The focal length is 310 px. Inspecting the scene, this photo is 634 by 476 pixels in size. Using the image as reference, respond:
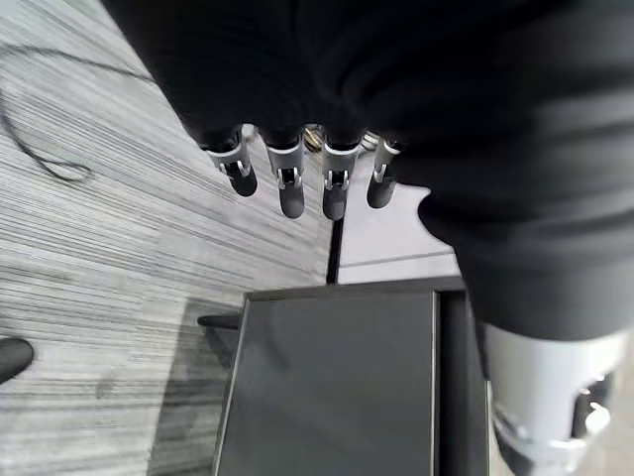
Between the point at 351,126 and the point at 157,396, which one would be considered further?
the point at 157,396

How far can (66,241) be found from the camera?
0.55 meters

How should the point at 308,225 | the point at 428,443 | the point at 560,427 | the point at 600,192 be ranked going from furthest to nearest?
the point at 308,225, the point at 428,443, the point at 560,427, the point at 600,192

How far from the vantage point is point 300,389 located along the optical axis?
0.40 meters

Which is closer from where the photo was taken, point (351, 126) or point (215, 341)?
point (351, 126)

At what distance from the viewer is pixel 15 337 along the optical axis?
482 mm

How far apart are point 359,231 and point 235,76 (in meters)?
0.91

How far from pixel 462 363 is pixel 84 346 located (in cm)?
61.3

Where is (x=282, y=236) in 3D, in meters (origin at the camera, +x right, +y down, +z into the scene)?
(-0.121, -0.061, 0.917)

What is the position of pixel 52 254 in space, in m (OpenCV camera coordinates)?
(-0.462, -0.005, 0.529)

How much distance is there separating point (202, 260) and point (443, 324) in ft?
1.92

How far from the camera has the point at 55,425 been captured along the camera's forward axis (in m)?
0.51

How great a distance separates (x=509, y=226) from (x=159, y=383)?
739mm

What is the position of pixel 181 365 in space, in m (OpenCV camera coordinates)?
(-0.307, 0.235, 0.674)

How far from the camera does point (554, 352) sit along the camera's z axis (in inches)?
2.59

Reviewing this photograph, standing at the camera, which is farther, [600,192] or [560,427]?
[560,427]

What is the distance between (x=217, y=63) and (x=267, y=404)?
1.445ft

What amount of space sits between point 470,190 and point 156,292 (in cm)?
70.7

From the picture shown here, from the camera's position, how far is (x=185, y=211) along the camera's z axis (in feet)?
2.32

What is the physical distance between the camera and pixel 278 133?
0.359ft

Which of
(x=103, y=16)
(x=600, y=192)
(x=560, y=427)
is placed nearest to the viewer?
(x=600, y=192)

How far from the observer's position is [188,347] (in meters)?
0.69

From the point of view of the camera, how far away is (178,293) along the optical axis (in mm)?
681
